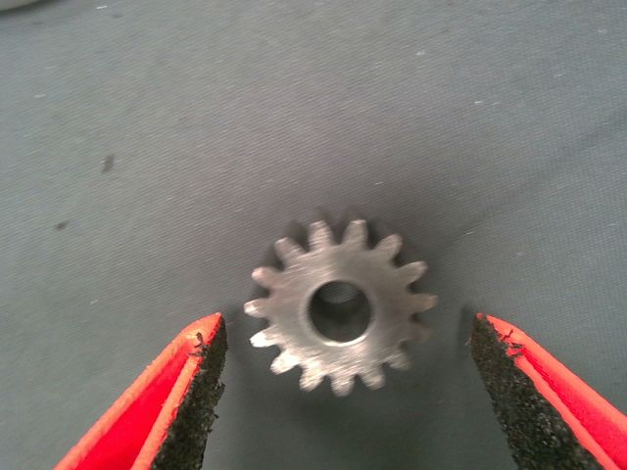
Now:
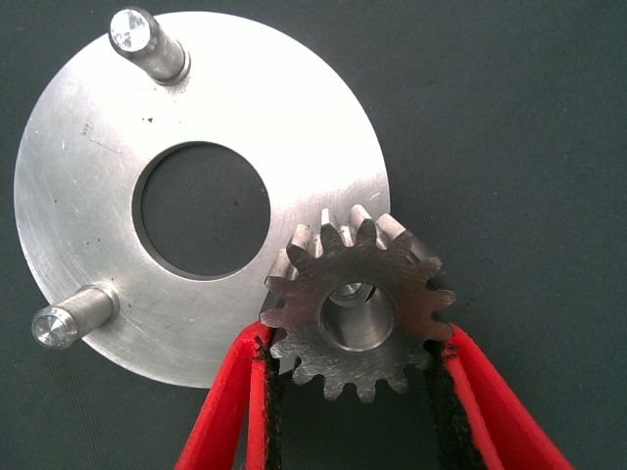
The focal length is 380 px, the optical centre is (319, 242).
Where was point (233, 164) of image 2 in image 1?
out of view
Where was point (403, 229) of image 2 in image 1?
moved
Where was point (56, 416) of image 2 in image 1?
out of view
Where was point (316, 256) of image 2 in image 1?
moved
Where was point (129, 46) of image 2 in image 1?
out of view
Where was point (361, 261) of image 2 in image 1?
moved
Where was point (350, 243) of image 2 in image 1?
moved
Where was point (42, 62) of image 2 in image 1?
out of view
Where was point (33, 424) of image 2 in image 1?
out of view
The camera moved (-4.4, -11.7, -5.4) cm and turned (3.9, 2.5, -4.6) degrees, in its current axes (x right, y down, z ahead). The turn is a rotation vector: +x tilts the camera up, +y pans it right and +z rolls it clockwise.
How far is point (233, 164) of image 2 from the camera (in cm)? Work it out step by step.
Same point in image 1: out of view, so can't triangulate
Depth by eye ≈ 13.8 cm
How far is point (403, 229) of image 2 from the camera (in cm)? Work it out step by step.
Same point in image 1: it moved, so can't triangulate
Depth by eye ≈ 7.6 cm
